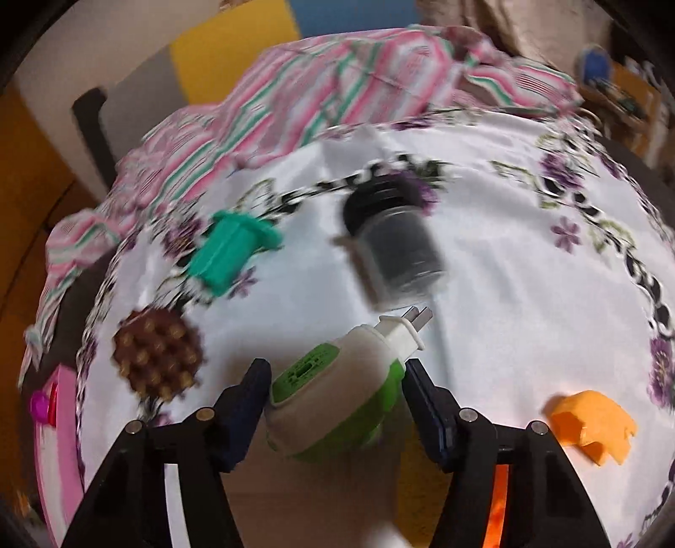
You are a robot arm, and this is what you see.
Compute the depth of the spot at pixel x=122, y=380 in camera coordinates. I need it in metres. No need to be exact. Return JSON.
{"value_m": 0.17}

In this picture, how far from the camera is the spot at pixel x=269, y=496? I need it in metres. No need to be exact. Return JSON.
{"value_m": 0.11}

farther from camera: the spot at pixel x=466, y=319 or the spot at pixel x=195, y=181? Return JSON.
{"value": "spot at pixel x=195, y=181"}

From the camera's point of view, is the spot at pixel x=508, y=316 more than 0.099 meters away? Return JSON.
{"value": true}

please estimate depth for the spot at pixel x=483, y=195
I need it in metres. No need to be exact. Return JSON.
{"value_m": 0.17}

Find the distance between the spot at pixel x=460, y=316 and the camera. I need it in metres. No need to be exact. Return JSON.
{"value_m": 0.14}

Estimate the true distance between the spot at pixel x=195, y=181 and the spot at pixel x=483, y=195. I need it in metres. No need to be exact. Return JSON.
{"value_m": 0.48}

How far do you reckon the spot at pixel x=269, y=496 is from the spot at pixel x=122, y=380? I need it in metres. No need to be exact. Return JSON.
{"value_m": 0.18}

